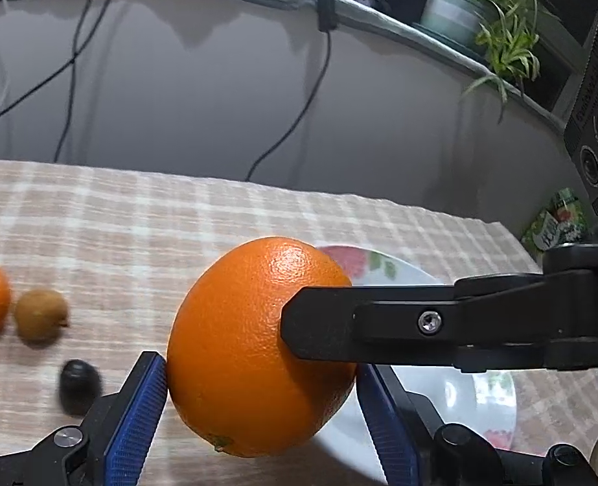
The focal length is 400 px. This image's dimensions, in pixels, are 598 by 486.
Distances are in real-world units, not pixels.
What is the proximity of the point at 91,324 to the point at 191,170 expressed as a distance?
13.38 inches

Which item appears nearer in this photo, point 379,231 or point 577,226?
point 379,231

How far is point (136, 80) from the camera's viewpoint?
0.396 metres

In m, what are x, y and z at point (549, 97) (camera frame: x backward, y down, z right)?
(-1.647, -0.743, 1.300)

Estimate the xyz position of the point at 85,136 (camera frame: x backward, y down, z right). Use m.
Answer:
(-0.416, -0.131, -0.253)

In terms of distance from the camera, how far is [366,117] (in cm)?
53.2

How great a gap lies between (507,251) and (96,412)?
522 millimetres

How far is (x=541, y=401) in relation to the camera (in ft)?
0.881

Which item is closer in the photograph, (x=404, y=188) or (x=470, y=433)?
(x=470, y=433)

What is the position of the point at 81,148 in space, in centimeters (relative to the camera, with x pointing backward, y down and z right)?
(-42.3, -11.8, -26.2)

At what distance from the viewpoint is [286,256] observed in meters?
0.122

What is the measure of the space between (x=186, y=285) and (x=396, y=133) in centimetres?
43.6

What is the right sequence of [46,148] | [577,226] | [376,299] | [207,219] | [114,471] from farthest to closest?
1. [577,226]
2. [46,148]
3. [207,219]
4. [376,299]
5. [114,471]

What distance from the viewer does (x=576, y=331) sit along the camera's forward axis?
46mm

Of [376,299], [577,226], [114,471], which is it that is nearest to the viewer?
[114,471]

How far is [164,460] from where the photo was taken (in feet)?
0.488

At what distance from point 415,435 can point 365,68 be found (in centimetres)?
48.7

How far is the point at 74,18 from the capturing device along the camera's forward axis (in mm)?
321

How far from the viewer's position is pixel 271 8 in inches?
15.44

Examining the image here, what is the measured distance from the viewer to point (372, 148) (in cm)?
57.2

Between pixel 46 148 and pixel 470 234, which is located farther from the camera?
pixel 470 234

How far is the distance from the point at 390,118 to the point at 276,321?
503mm

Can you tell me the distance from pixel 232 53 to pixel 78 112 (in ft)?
0.629
